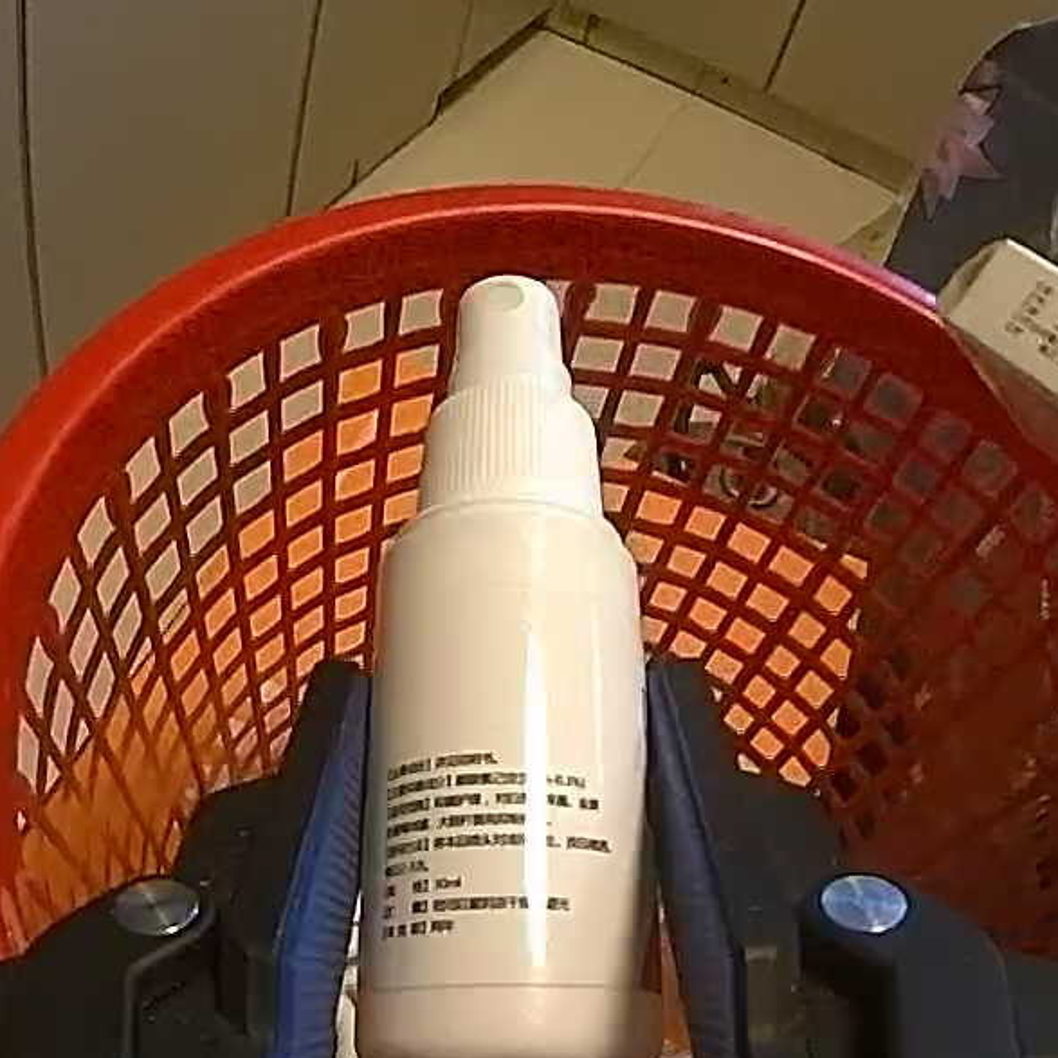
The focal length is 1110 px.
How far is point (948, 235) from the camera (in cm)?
60.9
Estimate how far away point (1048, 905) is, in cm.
17.3
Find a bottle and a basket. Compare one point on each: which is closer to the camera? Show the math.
Bottle: at (512, 894), depth ≈ 9.2 cm
Basket: at (1033, 716), depth ≈ 19.1 cm
Depths: 9.2 < 19.1
Closer: bottle
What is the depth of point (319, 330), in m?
0.189
